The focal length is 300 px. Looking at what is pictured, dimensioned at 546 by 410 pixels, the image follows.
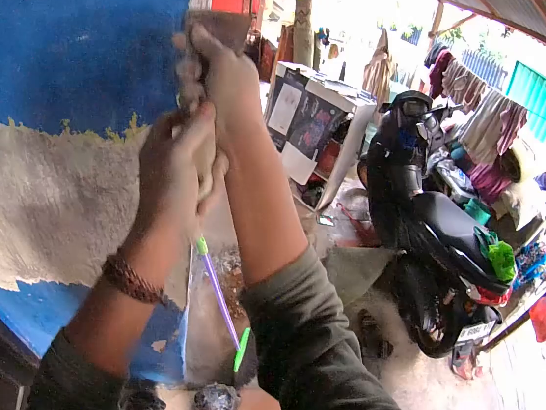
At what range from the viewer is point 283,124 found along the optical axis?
2.148m

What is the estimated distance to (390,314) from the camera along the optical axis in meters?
1.662

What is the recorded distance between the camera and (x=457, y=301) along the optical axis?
120.4 centimetres

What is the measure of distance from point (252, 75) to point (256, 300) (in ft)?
0.690

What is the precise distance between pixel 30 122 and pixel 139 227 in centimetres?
26.8

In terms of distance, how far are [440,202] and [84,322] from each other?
5.714 feet

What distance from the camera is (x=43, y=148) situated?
0.328 m

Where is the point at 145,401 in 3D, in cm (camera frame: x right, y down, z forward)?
(-46.1, 77.6, 92.7)

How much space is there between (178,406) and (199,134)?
128.9 cm

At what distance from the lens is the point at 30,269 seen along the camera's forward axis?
1.614ft

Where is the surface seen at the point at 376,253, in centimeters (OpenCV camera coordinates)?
(61.7, 27.6, 170.5)

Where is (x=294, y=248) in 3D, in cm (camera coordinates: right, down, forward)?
(2.0, 4.0, 28.2)

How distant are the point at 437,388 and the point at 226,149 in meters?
1.920

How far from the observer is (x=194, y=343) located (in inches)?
54.46

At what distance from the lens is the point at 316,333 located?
10.44 inches

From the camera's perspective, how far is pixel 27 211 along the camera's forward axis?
15.33 inches

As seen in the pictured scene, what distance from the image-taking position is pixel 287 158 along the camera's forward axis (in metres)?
2.181

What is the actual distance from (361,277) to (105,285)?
169.9 centimetres
